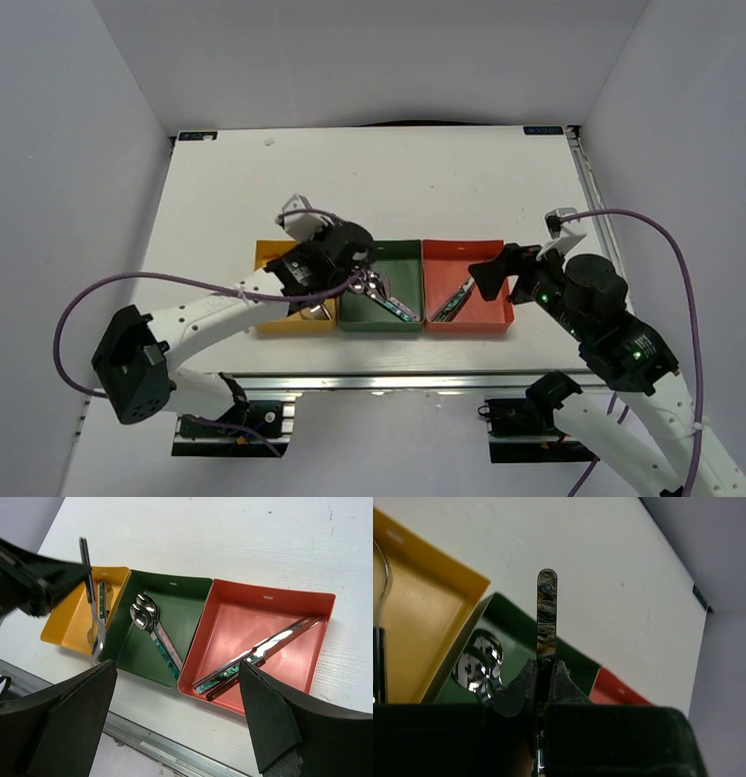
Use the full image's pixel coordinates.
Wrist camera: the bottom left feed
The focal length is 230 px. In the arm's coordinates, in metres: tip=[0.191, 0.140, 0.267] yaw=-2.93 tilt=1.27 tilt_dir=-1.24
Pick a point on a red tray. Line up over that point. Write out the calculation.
Red tray: pixel (233, 614)
Going straight down, the gripper lands at: (241, 702)
Gap right in the image ~ -0.001 m
Gap up in the image ~ 0.160 m
Image right, in the arm's axes = (cos(yaw), sin(yaw)) = (cos(-2.93), sin(-2.93)) = (-0.978, -0.210)
Image up, in the arm's axes = (-sin(yaw), cos(yaw)) = (0.210, -0.978)
Move = gap right * image right + gap up * image up = -0.001 * (-0.978, -0.210) + 0.160 * (0.210, -0.978) = (0.035, -0.156) m
Target = tip + move = (0.191, 0.140) + (0.035, -0.156) = (0.226, -0.016) m
Distance to move = sqrt(0.035**2 + (-0.156)**2) = 0.160 m
Lined up before the move (within 0.02 m)? 0.160 >= 0.02, so no
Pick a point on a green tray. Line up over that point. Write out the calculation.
Green tray: pixel (186, 598)
Going straight down, the gripper lands at: (241, 702)
Gap right in the image ~ -0.094 m
Gap up in the image ~ 0.210 m
Image right, in the arm's axes = (cos(yaw), sin(yaw)) = (cos(-2.93), sin(-2.93)) = (-0.978, -0.210)
Image up, in the arm's axes = (-sin(yaw), cos(yaw)) = (0.210, -0.978)
Move = gap right * image right + gap up * image up = -0.094 * (-0.978, -0.210) + 0.210 * (0.210, -0.978) = (0.136, -0.186) m
Target = tip + move = (0.191, 0.140) + (0.136, -0.186) = (0.327, -0.046) m
Distance to move = sqrt(0.136**2 + (-0.186)**2) = 0.230 m
Lined up before the move (within 0.02 m)? 0.230 >= 0.02, so no
